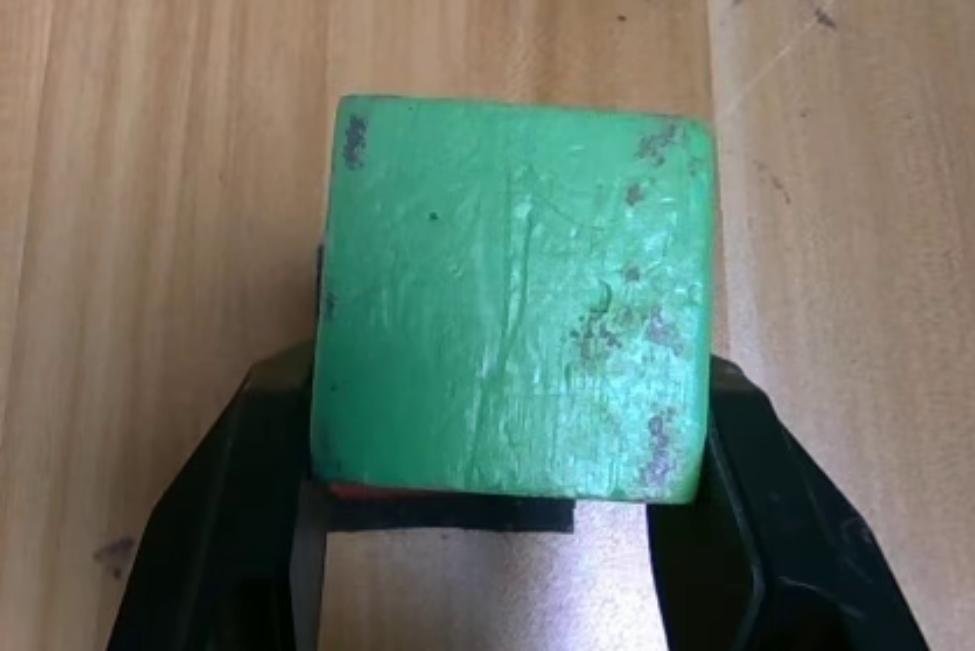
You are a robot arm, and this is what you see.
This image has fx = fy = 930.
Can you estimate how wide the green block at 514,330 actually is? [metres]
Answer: 0.039m
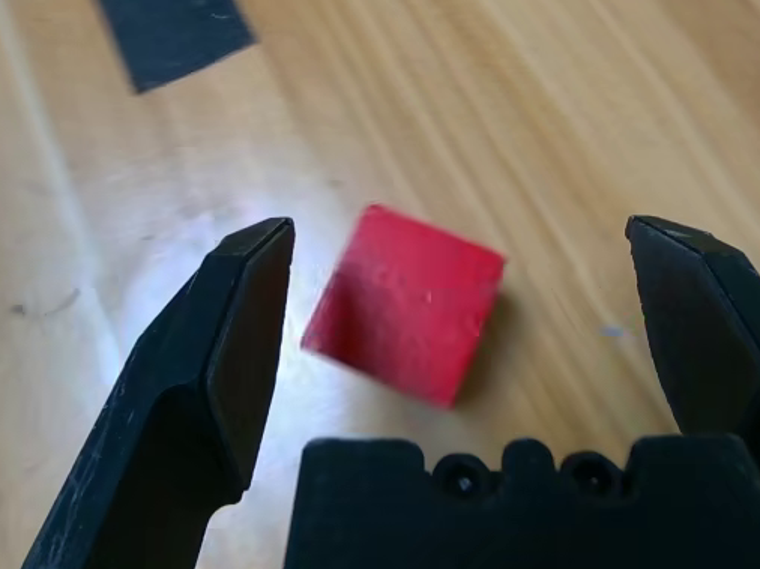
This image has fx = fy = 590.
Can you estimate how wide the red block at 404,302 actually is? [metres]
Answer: 0.038m
